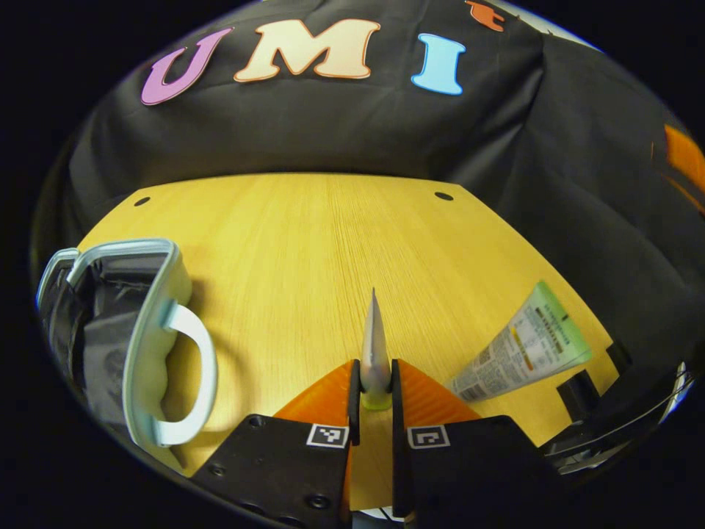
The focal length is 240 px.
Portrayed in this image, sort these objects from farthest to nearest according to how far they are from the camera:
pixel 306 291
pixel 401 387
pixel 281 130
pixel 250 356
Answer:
pixel 281 130 → pixel 306 291 → pixel 250 356 → pixel 401 387

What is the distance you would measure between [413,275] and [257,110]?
23.11 inches

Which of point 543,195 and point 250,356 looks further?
point 543,195

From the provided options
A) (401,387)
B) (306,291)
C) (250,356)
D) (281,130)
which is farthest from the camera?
(281,130)

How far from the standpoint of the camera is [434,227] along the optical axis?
0.429 metres

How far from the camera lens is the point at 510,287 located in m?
0.304

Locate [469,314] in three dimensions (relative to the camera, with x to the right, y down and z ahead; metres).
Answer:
(0.144, 0.070, 0.259)

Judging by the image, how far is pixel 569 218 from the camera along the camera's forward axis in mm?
520

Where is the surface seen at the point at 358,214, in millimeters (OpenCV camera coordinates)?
(9, -107, 436)

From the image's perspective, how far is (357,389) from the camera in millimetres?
103

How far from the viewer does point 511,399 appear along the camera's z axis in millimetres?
157

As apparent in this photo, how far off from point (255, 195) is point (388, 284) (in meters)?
0.385

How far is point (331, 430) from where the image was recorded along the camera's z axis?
64mm

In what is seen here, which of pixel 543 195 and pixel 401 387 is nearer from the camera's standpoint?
pixel 401 387

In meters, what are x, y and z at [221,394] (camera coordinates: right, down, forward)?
(-0.122, 0.129, 0.156)

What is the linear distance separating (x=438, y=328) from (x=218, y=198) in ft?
1.731

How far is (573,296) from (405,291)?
35.1 centimetres

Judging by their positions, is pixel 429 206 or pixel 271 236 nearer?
pixel 271 236

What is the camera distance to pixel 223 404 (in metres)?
0.148

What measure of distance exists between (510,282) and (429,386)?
307mm

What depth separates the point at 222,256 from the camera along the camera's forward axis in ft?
1.000

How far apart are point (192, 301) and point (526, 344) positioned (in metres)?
0.319

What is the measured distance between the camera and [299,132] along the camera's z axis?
1.707ft
